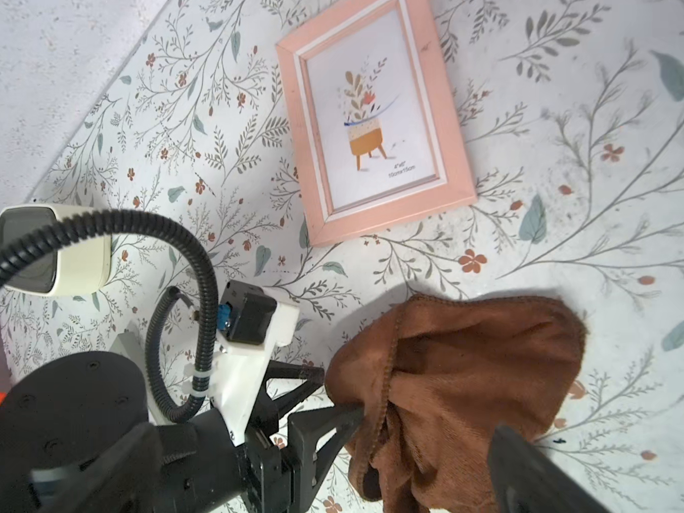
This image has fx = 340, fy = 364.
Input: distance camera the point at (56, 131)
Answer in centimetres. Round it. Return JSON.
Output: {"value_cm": 55}
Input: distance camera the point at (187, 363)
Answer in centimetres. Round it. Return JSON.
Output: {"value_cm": 41}
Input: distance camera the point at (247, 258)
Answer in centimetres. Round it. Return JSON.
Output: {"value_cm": 37}
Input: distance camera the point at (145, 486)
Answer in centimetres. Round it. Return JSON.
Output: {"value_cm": 9}
